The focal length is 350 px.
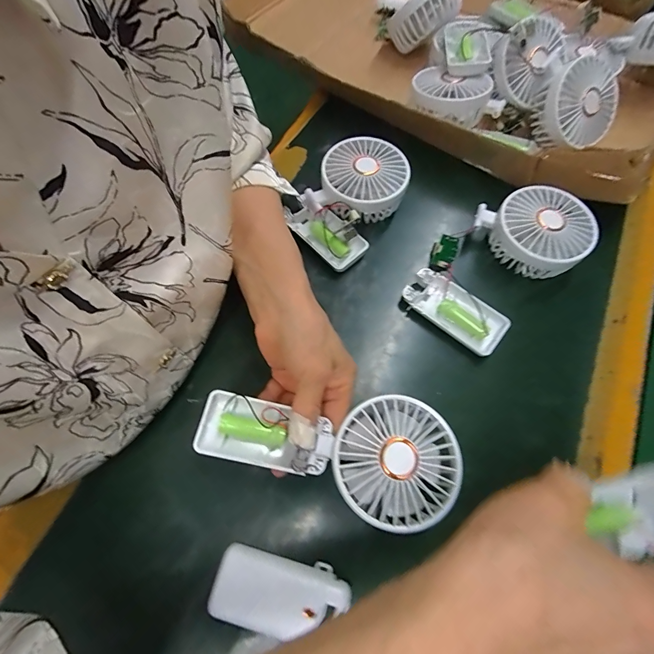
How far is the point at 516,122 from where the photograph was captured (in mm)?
416

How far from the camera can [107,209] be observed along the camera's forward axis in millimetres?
185

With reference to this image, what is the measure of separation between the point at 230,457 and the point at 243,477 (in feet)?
0.16

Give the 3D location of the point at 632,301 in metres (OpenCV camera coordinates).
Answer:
(0.292, -0.024, 0.335)

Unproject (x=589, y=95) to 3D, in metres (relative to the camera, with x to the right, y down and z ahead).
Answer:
(0.273, -0.241, 0.365)

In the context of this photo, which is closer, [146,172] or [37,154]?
[37,154]

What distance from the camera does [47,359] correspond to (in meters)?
0.19

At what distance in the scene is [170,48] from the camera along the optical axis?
0.590ft

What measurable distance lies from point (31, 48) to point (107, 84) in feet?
0.09

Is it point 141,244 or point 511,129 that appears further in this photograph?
point 511,129

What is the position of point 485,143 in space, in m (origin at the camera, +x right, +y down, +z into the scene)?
(0.162, -0.186, 0.357)

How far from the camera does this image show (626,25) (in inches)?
18.01

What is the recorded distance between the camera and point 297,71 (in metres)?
0.42

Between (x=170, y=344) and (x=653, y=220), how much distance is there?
0.50 m

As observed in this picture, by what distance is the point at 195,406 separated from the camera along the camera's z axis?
11.77 inches

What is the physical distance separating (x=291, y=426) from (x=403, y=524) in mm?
95

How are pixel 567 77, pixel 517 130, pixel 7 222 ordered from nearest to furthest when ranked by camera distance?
pixel 7 222, pixel 567 77, pixel 517 130

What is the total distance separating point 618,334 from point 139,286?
0.41 m

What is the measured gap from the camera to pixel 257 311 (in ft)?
0.89

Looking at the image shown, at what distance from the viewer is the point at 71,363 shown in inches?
7.82

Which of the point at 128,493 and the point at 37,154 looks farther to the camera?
the point at 128,493

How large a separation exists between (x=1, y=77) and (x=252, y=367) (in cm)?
23.3

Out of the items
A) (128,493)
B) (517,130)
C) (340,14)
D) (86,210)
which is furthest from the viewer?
(340,14)
